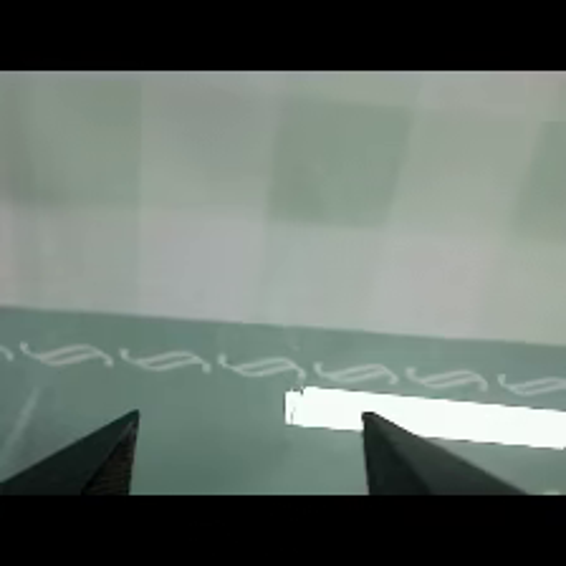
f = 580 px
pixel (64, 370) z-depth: 0.22 meters
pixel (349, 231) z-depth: 0.20 meters
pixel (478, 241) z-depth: 0.21 meters
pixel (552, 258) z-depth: 0.21 meters
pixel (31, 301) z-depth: 0.21 meters
